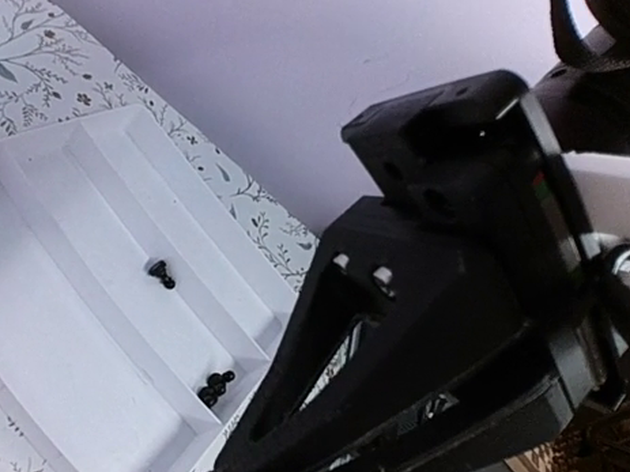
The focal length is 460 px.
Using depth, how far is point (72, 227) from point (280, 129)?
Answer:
I get 30.9 cm.
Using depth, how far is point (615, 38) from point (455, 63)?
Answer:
I get 42.0 cm.
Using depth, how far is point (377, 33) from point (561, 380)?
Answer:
I get 47.7 cm.
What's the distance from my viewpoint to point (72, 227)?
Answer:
32.8 cm.
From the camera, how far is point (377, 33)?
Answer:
Looks like 48.9 cm.
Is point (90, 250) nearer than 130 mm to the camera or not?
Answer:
no
